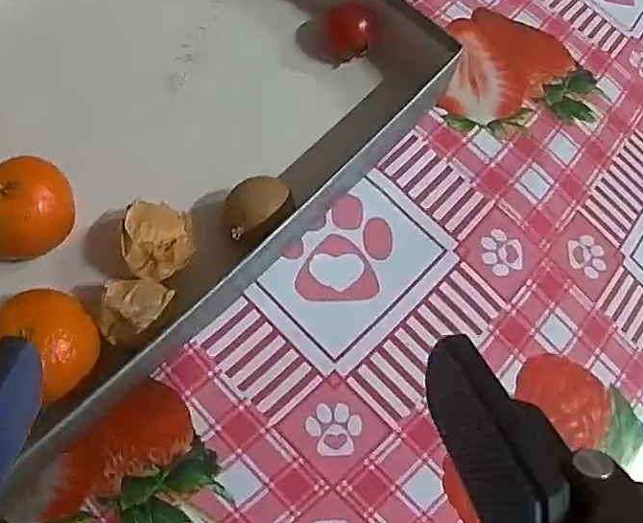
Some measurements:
Q: is the surface at (x=118, y=178) further away than 10 centimetres from cam
A: Yes
Q: In this picture, how far from the camera is the surface at (x=400, y=34)? Roughly is fine. Use a full sentence.
A: The z-distance from the camera to the surface at (x=400, y=34) is 23 centimetres.
Q: Tell me the distance between the camera and the surface at (x=112, y=419). Roughly is fine. Use a full sentence.
A: The surface at (x=112, y=419) is at a depth of 19 centimetres.
